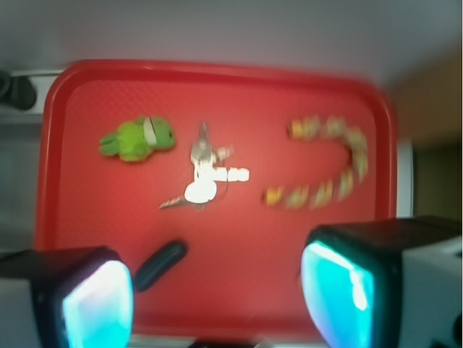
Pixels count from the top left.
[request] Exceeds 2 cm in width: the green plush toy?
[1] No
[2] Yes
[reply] 2
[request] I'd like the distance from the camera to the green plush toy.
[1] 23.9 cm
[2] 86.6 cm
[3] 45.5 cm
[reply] 1
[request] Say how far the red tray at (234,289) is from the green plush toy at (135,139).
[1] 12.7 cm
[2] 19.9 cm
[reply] 2
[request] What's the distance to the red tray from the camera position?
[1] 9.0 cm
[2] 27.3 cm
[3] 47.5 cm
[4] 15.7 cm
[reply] 2
